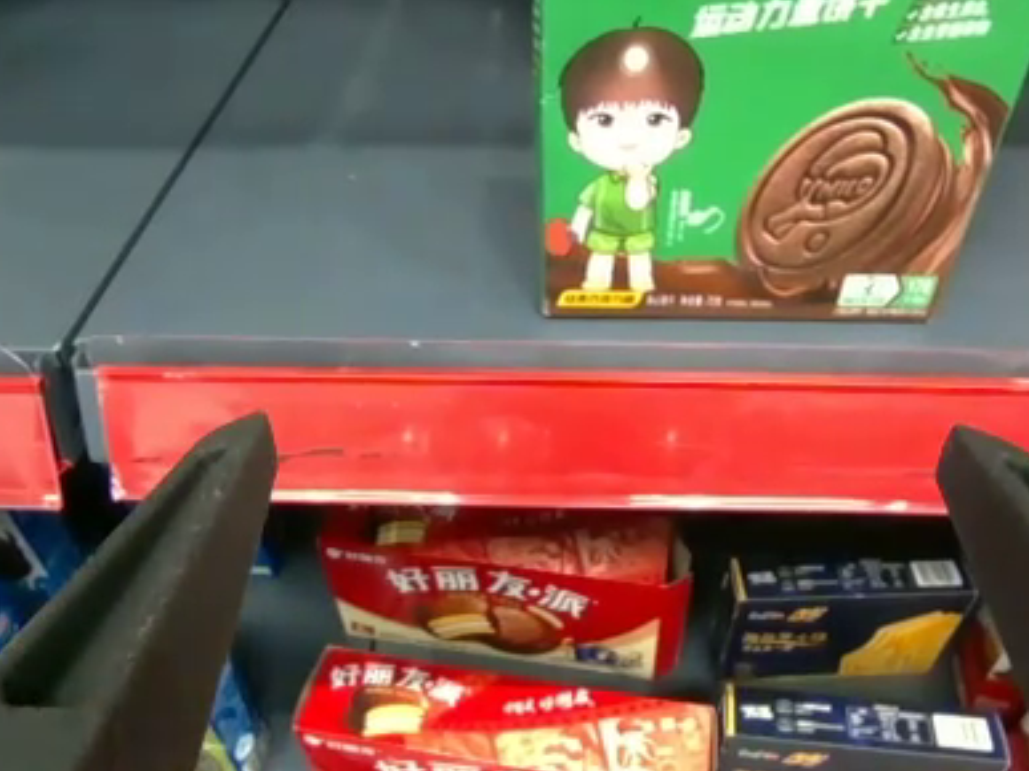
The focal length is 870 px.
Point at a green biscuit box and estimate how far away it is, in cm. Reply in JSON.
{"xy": [772, 128], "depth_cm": 20.7}
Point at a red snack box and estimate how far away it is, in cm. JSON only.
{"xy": [477, 753], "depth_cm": 47.7}
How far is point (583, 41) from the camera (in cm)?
19.5
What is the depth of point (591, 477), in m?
0.267
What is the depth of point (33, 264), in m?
0.286
